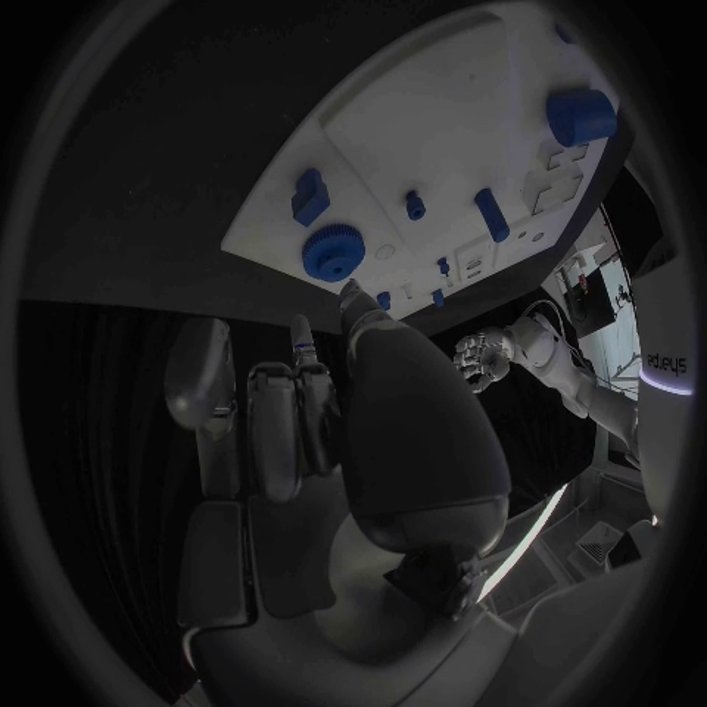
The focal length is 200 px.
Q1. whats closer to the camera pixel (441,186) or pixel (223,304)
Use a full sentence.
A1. When pixel (441,186) and pixel (223,304) are compared by distance to the camera, the closer is pixel (441,186).

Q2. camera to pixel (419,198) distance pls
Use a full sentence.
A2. Measured from the camera, pixel (419,198) is 0.119 m away.

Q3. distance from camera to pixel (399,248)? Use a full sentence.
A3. From where the picture was taken, pixel (399,248) is about 0.204 m away.

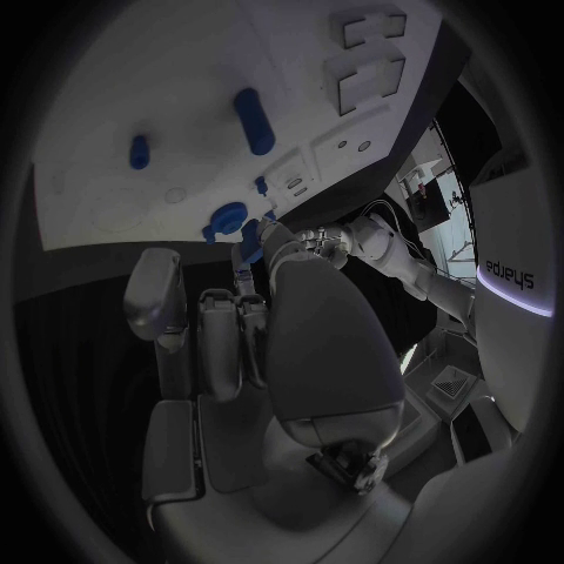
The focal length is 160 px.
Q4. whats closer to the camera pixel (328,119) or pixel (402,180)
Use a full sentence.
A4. When pixel (328,119) and pixel (402,180) are compared by distance to the camera, the closer is pixel (328,119).

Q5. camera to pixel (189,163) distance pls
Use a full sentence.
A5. Measured from the camera, pixel (189,163) is 0.104 m away.

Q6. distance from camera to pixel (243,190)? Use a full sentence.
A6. From where the picture was taken, pixel (243,190) is about 0.201 m away.

